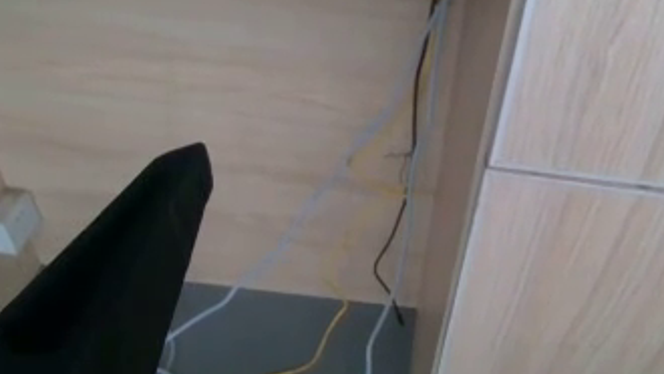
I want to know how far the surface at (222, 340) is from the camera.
1237 millimetres.
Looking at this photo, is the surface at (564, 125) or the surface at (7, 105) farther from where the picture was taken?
The surface at (7, 105).
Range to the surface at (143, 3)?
943 millimetres.
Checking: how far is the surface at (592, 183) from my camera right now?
395 millimetres.
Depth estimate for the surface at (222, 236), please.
1236 millimetres.
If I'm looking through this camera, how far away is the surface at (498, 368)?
548 millimetres.
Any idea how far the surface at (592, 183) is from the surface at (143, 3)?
726 millimetres.
